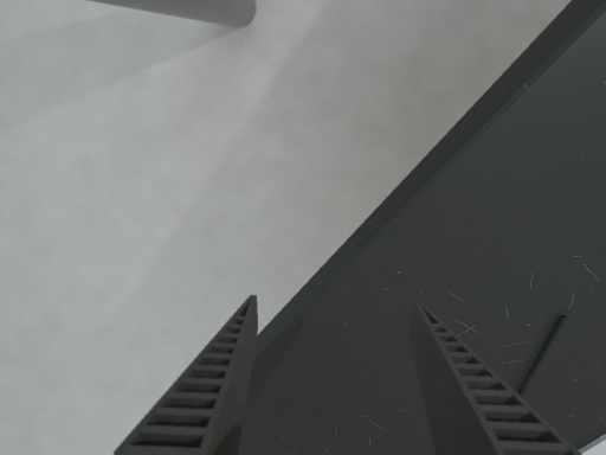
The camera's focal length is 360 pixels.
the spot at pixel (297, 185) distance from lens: 106 centimeters
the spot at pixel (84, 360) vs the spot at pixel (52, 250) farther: the spot at pixel (84, 360)
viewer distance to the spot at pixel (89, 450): 173 centimeters
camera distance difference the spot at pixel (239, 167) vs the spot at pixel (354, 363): 83 centimeters
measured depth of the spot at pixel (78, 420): 162 centimeters
